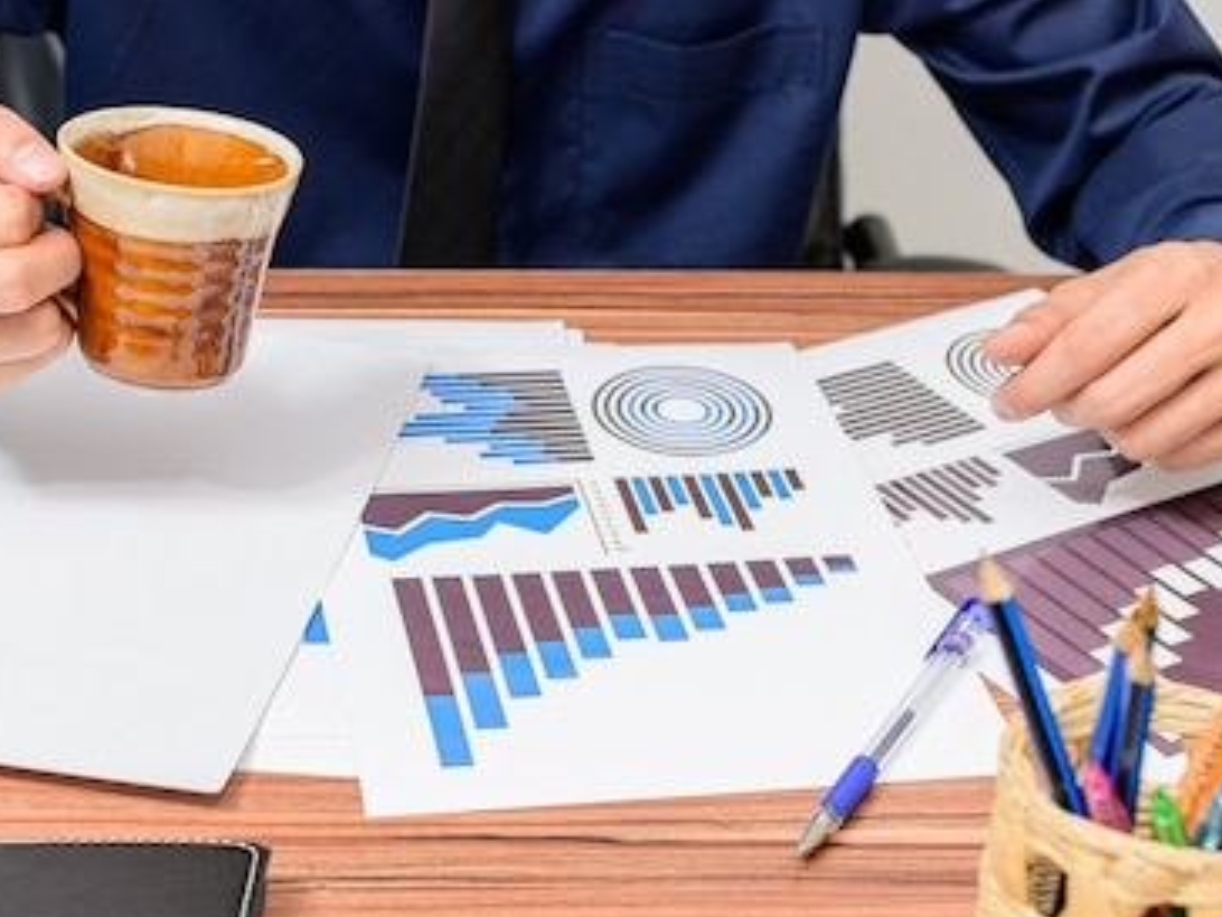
distance from camera to the chart printout at (626, 586): 1063 millimetres
closer one (the blue pencil at (1028, 690), the blue ballpoint pen): the blue pencil
camera-nearest of the black office chair at (820, 246) and point (592, 898): point (592, 898)
point (21, 189) camera range: 1066 millimetres
farther of point (206, 267) and point (918, 176): point (918, 176)
